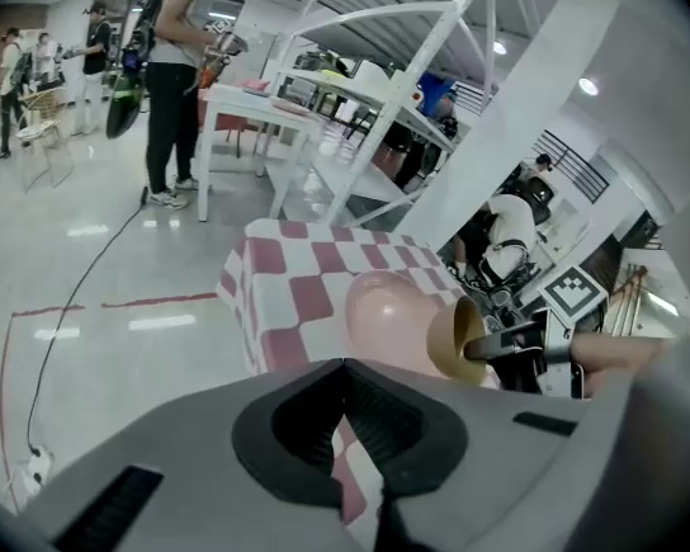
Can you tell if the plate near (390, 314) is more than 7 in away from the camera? Yep
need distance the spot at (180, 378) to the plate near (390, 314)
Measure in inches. 32.5 in
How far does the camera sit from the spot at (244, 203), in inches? 51.7 in
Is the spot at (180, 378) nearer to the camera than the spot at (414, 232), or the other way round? The spot at (180, 378)
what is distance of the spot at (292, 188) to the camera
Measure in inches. 57.7 in
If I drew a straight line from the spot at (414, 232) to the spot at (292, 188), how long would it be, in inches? 41.6 in
